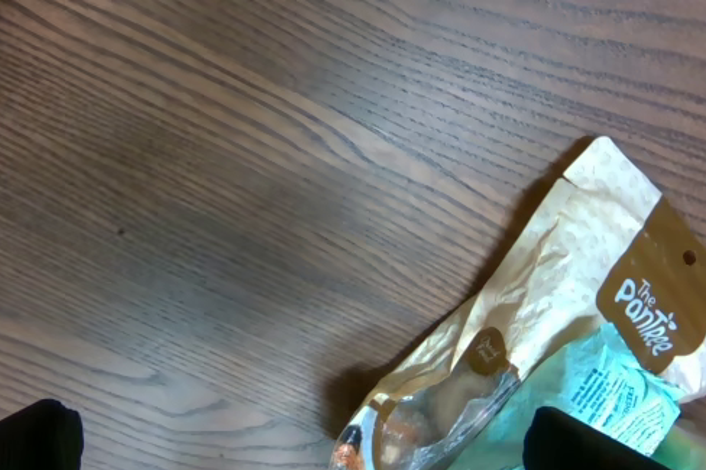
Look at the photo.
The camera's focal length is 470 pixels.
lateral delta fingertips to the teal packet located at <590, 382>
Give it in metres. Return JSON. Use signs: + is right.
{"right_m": 0.126}
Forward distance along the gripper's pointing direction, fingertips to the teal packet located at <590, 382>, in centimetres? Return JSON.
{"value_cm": 8.5}
